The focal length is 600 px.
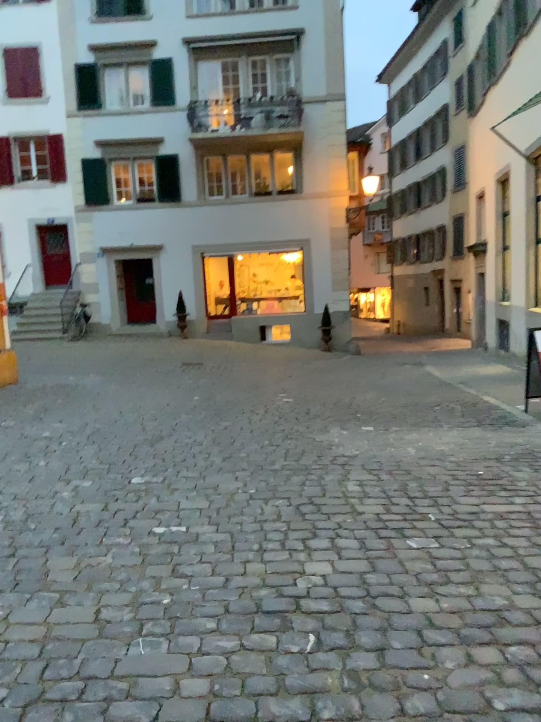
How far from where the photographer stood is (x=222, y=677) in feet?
6.73

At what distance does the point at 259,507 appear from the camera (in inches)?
146

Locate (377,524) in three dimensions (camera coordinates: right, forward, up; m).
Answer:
(0.62, 3.41, -0.98)

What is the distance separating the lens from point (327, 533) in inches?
130

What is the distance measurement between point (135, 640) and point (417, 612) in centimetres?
113

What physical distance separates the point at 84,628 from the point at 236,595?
2.10 feet

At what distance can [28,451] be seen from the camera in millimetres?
4816

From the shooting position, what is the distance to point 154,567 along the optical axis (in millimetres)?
2867

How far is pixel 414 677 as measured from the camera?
205cm

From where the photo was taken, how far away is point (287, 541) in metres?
3.18

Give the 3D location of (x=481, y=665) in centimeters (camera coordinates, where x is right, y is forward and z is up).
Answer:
(75, 212, -111)

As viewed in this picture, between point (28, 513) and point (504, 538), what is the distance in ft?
8.99

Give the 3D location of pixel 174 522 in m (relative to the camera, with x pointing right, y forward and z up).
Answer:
(-0.55, 3.45, -0.98)

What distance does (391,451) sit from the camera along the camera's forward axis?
4953 mm

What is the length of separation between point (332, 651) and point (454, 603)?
25.6 inches

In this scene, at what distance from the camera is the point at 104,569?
9.30 ft
